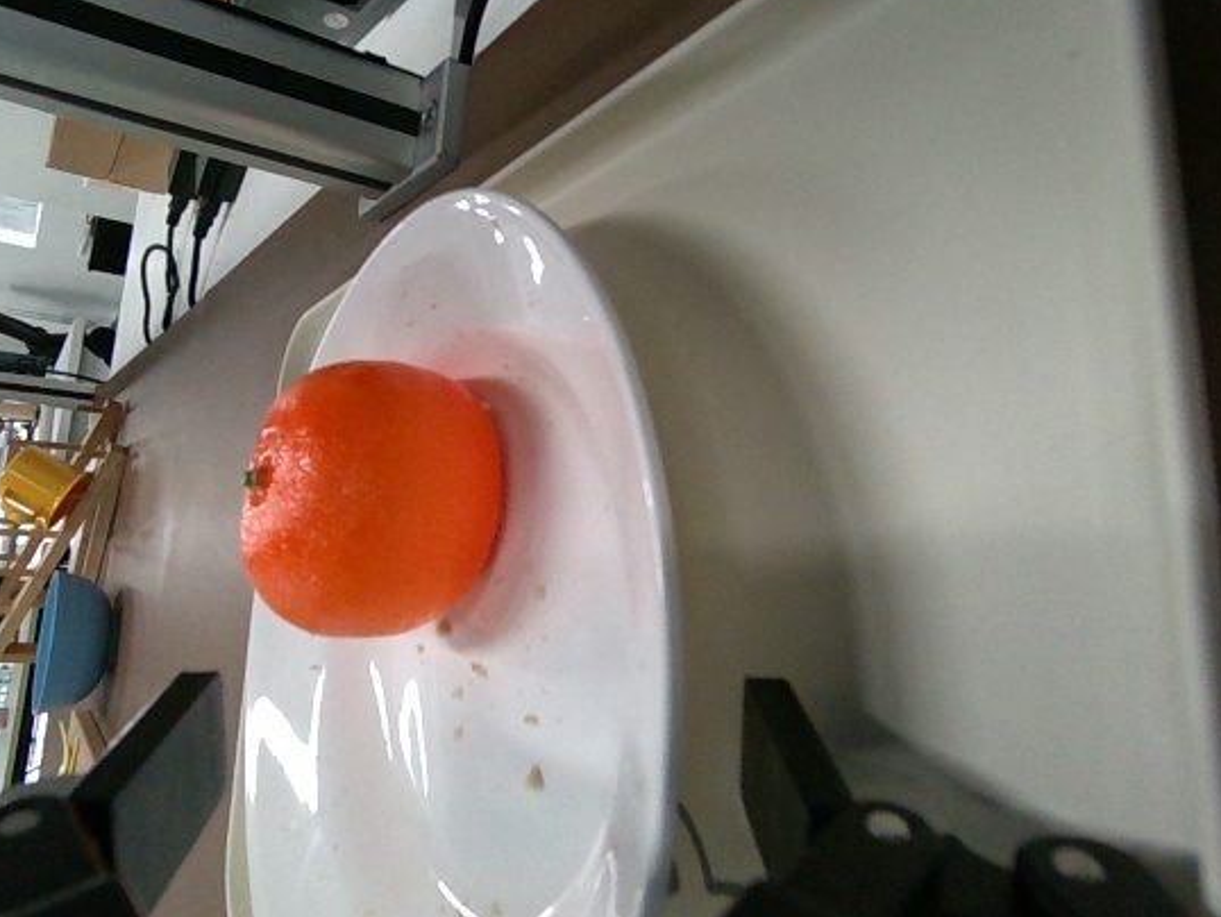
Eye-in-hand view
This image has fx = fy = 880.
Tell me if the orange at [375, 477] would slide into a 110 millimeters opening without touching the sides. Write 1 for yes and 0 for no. 1
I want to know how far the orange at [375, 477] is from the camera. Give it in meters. About 0.207 meters from the camera.
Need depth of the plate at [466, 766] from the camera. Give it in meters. That's 0.231 meters.
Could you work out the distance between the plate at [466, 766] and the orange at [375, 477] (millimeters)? It's about 85 millimeters.
